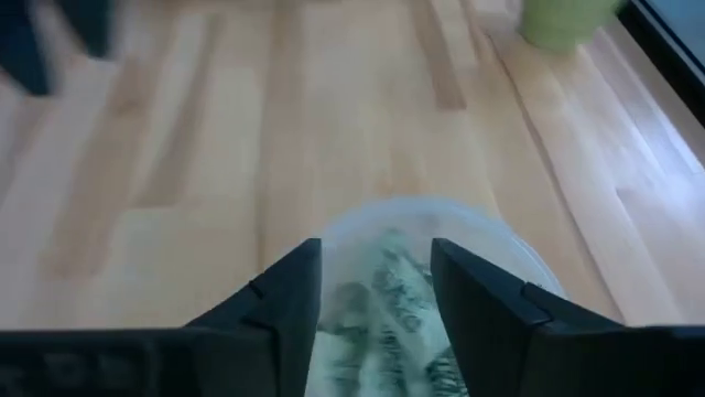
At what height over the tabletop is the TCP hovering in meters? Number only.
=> 0.110
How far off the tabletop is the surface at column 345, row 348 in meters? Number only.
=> 0.066
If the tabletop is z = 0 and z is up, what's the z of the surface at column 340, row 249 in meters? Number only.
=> 0.078
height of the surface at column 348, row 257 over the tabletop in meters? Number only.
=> 0.076
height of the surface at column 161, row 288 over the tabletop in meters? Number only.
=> 0.000
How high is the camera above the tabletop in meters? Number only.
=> 0.213
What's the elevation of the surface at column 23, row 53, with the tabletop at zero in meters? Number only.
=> 0.122
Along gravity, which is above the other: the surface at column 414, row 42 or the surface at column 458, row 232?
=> surface at column 458, row 232
